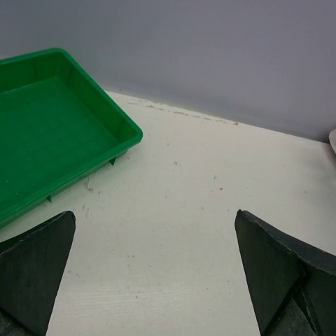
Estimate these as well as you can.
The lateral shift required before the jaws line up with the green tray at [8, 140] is 26.1 cm to the left.
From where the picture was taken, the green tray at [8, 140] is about 44.4 cm away.
